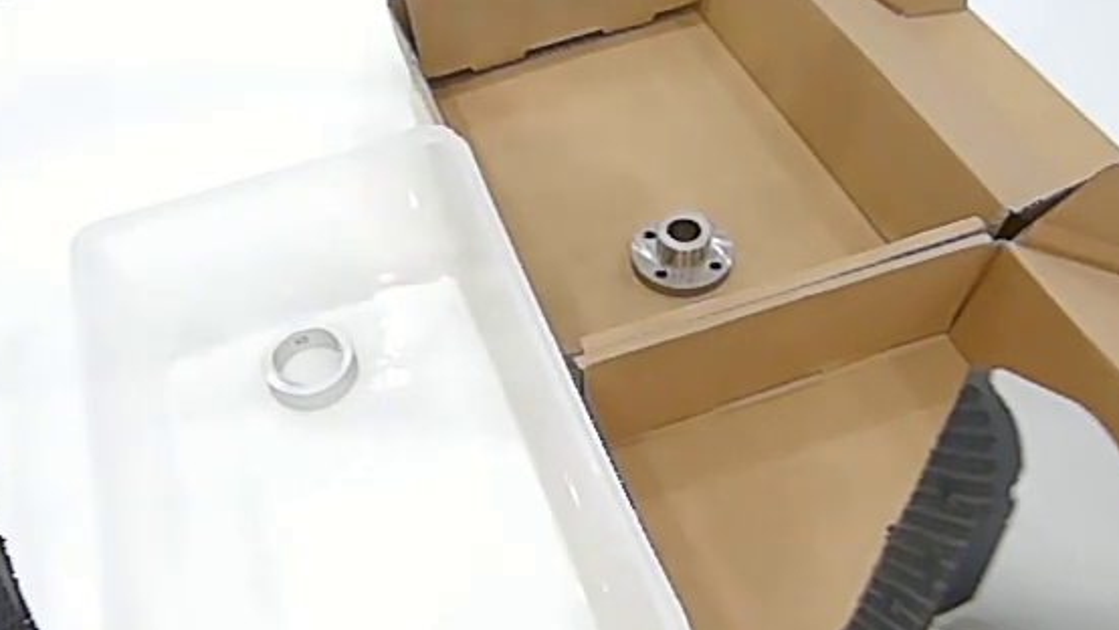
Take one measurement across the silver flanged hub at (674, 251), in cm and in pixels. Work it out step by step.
Actual size ≈ 5.5 cm
Edges: (631, 251), (732, 251)
Apparent size = 732 − 631 = 101 px
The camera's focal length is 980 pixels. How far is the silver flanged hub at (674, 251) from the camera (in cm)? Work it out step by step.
Depth = focal length × actual size ÷ apparent size = 980 × 5.5 ÷ 101 = 53.4 cm
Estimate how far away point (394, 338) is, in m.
0.535
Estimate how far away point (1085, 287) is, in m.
0.456
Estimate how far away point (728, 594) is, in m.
0.432
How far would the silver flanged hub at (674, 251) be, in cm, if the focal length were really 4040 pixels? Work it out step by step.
Depth = focal length × actual size ÷ apparent size = 4040 × 5.5 ÷ 101 = 220.0 cm
